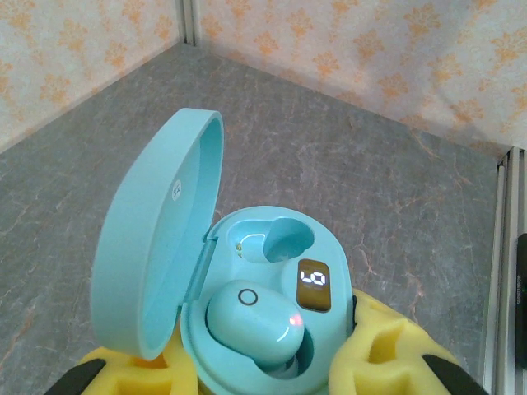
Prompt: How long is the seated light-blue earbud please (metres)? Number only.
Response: 0.021

